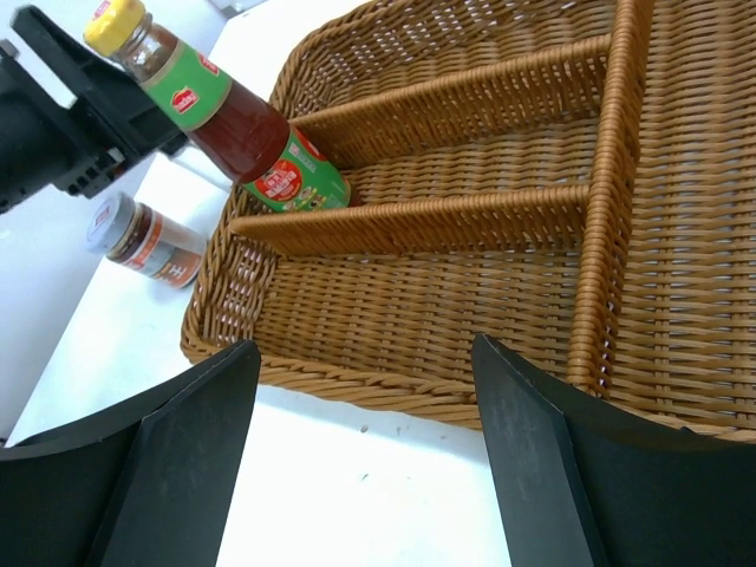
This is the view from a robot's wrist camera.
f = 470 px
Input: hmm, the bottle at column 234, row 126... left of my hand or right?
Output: Left
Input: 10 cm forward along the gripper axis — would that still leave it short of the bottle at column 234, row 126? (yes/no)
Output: Yes
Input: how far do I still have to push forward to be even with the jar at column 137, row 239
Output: Approximately 21.9 cm
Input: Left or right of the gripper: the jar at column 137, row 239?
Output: Left
